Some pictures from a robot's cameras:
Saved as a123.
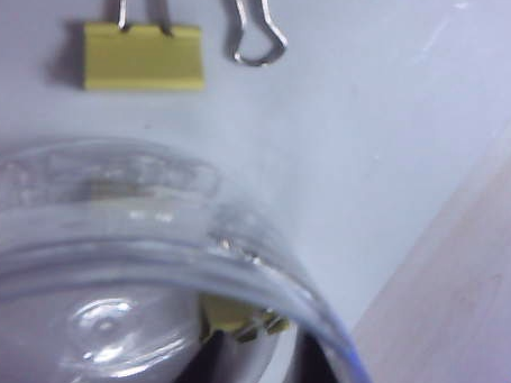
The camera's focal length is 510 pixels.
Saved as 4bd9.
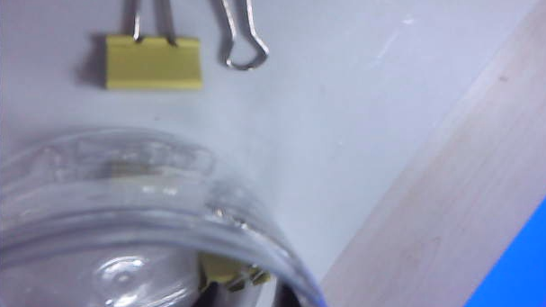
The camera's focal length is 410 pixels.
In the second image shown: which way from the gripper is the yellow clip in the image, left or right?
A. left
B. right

A

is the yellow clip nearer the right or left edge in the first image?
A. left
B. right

A

